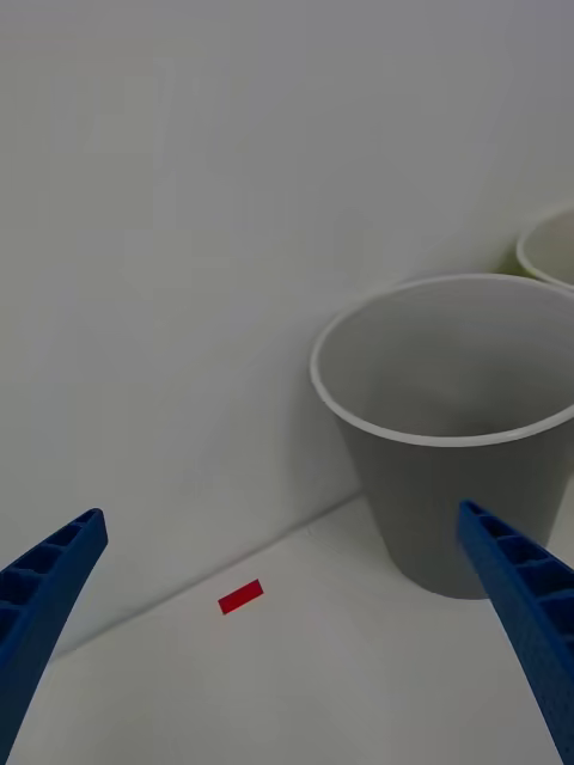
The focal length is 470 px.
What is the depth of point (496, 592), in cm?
11.2
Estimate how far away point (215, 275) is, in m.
0.357
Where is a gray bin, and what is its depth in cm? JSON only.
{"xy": [460, 479], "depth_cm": 30.0}
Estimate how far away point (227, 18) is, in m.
0.286
